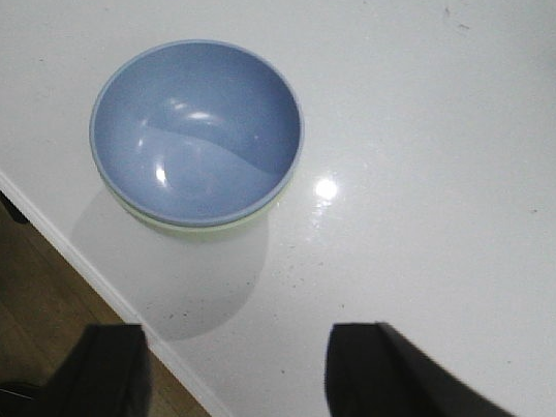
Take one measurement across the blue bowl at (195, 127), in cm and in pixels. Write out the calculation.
Real size ≈ 13.1 cm
Edge pixels: (90, 133), (301, 133)
Apparent size = 301 − 90 = 211 px
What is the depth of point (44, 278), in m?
1.228
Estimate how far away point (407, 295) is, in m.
0.350
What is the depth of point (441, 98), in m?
0.432
